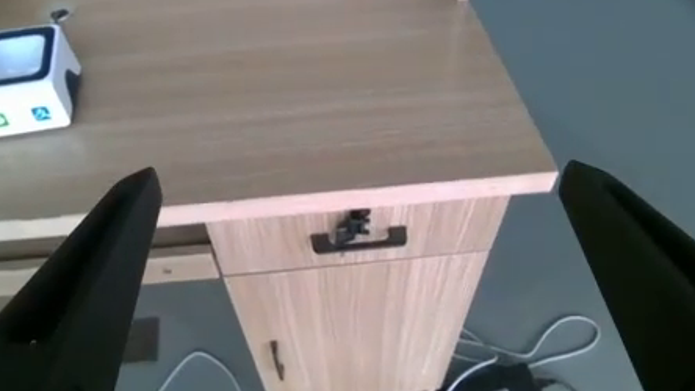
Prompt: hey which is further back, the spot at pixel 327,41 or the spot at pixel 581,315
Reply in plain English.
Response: That would be the spot at pixel 581,315.

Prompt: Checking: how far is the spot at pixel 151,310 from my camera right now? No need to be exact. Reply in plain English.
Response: The spot at pixel 151,310 sits about 1064mm away.

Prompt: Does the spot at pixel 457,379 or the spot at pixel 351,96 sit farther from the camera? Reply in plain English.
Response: the spot at pixel 457,379

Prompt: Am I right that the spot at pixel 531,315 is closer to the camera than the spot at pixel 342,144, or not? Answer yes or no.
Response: no

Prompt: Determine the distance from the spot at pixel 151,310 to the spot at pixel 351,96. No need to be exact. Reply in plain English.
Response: About 739mm, straight-line.

